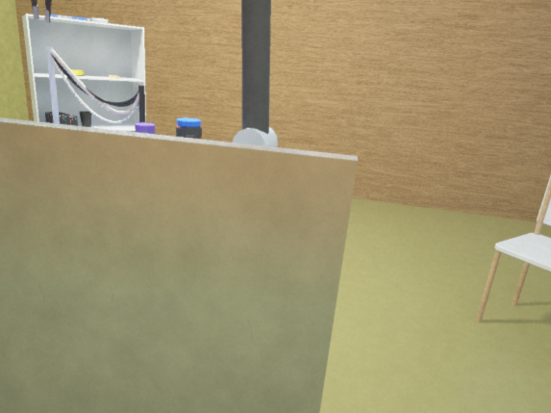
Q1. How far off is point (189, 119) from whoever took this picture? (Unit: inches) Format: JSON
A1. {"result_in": 41.4}

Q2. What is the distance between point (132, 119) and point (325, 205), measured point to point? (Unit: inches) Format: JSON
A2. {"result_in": 97.7}

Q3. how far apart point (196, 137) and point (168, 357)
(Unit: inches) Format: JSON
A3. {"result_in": 27.9}

